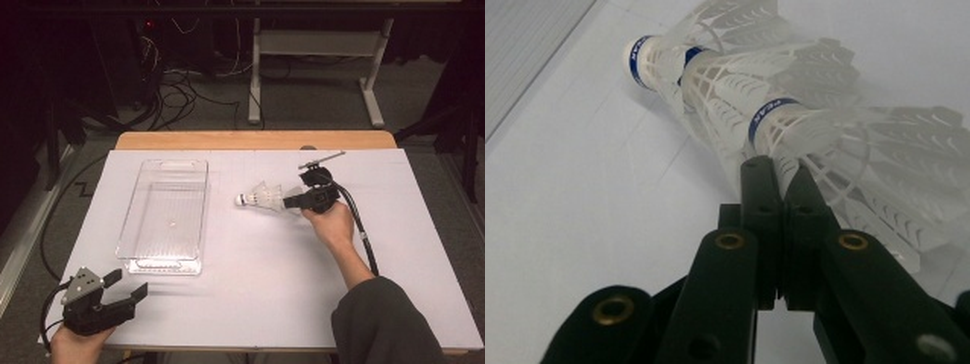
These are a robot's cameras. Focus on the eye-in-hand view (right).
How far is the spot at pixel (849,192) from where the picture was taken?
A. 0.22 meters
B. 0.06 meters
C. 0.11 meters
C. 0.11 meters

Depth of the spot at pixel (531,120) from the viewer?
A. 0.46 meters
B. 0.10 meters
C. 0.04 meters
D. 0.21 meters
D. 0.21 meters

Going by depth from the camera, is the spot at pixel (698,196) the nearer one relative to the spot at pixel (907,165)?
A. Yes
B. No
B. No

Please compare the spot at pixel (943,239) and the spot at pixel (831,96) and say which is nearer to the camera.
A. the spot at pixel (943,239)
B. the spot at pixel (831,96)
A. the spot at pixel (943,239)

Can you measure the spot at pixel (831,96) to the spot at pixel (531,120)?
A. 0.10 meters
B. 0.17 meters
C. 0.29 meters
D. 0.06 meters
B. 0.17 meters

